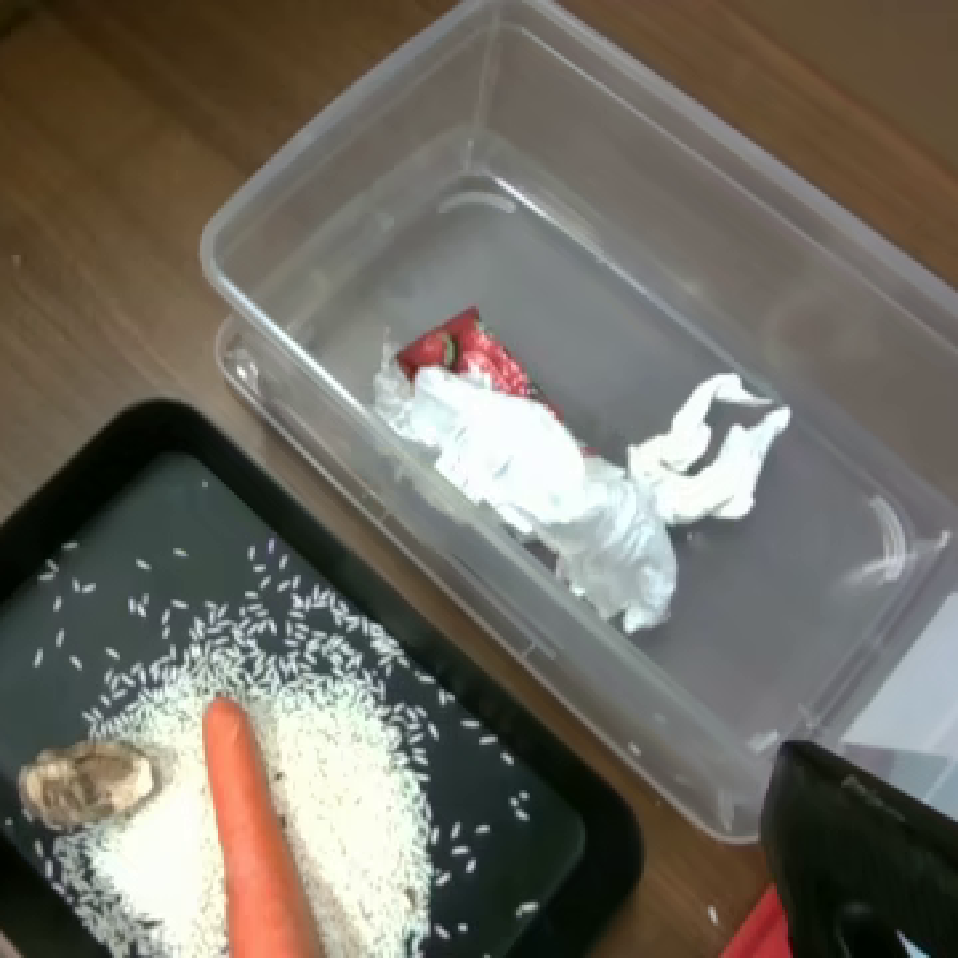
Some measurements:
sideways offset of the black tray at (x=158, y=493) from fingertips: 3 in to the left.
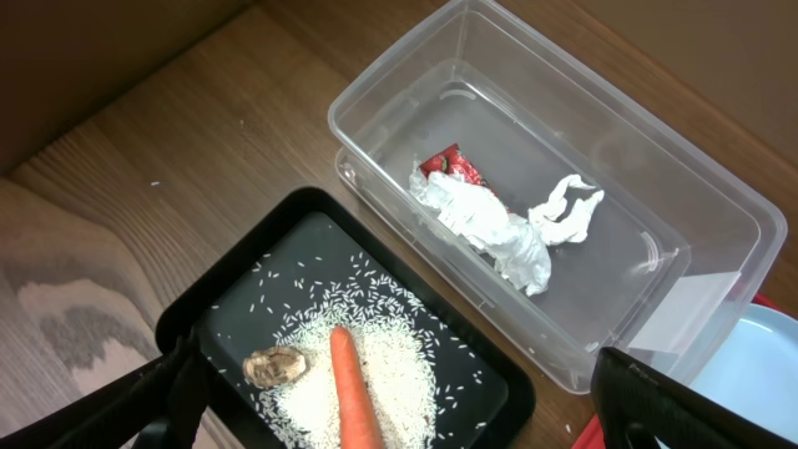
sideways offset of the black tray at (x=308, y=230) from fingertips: 3 in to the left.
